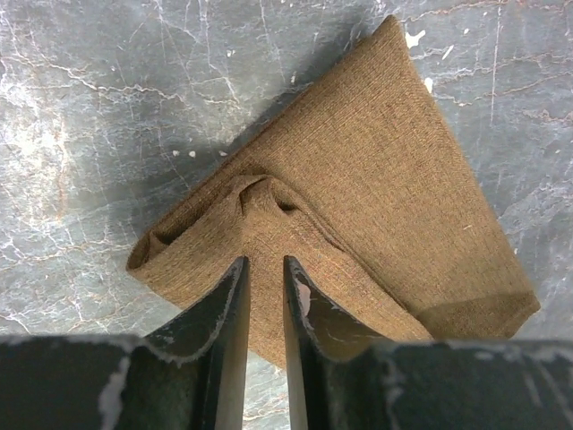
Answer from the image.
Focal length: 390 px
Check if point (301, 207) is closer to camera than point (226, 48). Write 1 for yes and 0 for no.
0
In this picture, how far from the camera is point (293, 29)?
16.4cm
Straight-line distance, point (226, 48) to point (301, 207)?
7.7cm
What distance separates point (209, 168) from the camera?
17.5cm
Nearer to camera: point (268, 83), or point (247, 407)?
point (268, 83)
